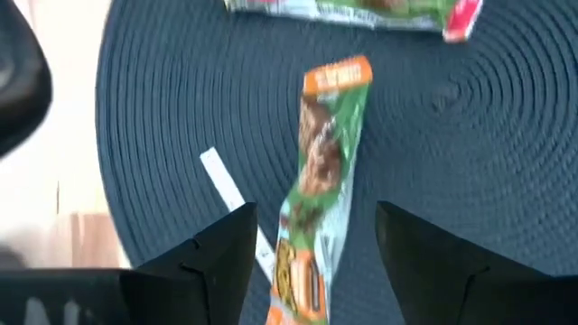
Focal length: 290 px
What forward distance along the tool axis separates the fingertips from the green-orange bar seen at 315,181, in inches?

0.9 in.

